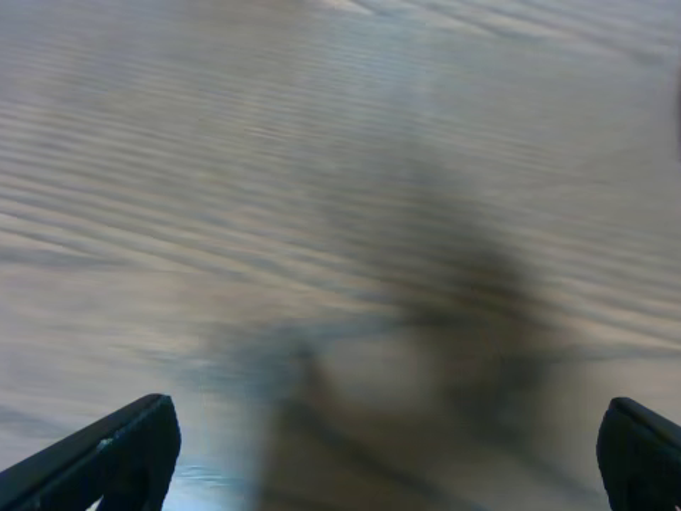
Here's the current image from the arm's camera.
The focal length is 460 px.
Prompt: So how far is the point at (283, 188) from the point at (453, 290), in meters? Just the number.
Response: 0.092

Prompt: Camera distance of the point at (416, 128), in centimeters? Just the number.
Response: 23.7

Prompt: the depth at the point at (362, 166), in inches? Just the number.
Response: 8.9

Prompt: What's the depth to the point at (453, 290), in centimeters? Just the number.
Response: 19.9

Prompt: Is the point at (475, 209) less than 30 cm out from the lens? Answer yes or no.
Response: Yes

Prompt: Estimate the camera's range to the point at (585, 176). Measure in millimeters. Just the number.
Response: 225

